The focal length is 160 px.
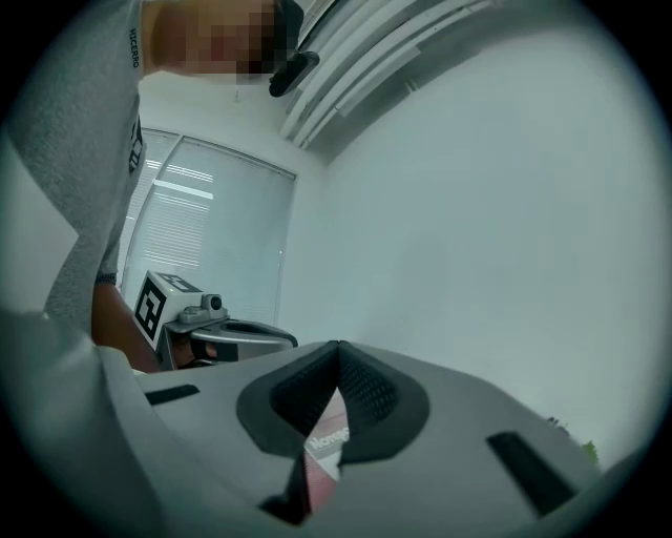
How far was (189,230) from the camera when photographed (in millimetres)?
809

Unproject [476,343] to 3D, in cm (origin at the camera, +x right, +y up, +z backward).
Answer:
(45.9, -25.5, -38.8)

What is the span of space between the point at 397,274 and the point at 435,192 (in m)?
0.405

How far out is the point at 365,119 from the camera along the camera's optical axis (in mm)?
1151

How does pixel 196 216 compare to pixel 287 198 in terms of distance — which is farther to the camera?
pixel 287 198

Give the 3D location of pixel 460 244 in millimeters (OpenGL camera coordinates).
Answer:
(457, 77, -494)

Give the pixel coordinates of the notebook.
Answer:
(329, 440)

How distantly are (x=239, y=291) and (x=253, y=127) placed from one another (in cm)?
147.1

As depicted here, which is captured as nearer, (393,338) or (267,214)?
(393,338)

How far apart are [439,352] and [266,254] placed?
119.0 centimetres

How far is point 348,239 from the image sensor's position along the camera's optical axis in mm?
1026

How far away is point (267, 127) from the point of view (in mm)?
1186

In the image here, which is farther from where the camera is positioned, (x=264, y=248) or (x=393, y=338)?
(x=264, y=248)

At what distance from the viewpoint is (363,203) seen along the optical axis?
0.965 m

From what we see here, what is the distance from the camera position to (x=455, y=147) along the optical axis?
1.689 ft

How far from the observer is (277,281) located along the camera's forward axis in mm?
1176

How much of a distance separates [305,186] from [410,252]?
1.178m

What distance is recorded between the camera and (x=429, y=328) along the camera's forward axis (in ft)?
1.728
